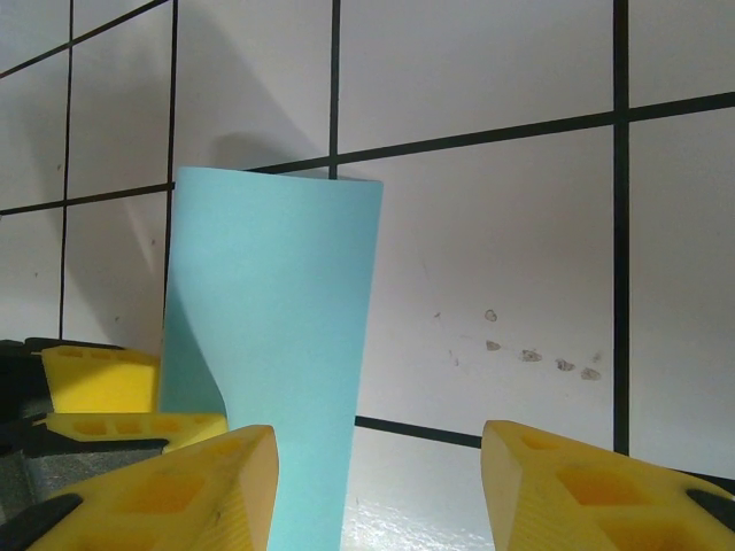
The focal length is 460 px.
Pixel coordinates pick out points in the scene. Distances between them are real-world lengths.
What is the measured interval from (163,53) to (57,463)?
0.660ft

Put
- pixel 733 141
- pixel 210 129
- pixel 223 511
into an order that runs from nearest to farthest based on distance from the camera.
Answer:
1. pixel 223 511
2. pixel 733 141
3. pixel 210 129

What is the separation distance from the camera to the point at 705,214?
119 millimetres

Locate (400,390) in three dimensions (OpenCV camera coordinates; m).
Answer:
(0.012, 0.039, 0.162)

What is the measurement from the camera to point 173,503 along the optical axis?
0.228 ft

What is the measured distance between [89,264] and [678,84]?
0.287m

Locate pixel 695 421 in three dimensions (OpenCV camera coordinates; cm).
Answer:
(8.7, 3.7, 11.9)

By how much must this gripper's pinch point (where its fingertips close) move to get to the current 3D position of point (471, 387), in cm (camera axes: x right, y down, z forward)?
(3.2, 0.1, 5.6)

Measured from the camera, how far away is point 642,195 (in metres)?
0.126

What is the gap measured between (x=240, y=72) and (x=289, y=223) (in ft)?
0.259

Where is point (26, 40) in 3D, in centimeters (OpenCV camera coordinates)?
(-23.2, -16.4, 30.8)

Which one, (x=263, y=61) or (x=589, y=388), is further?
(x=263, y=61)

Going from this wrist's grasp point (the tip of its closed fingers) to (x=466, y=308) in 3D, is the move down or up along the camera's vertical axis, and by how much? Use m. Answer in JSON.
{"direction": "up", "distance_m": 0.025}

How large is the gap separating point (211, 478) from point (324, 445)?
11.3cm

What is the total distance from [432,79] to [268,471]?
0.445ft

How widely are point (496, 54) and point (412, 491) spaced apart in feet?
0.495

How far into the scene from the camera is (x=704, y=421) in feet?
0.387

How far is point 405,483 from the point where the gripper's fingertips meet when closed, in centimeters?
7.7

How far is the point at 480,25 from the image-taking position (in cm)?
15.1

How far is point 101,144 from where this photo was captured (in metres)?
0.260

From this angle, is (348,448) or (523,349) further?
(348,448)

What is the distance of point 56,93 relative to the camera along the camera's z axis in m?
0.287

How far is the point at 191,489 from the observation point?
0.228 ft

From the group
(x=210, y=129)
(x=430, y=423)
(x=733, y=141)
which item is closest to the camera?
(x=733, y=141)

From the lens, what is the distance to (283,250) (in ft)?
0.611

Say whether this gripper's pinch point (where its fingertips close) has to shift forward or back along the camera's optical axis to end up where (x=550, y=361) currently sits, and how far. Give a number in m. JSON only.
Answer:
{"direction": "forward", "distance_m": 0.044}

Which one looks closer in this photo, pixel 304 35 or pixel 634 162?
pixel 634 162
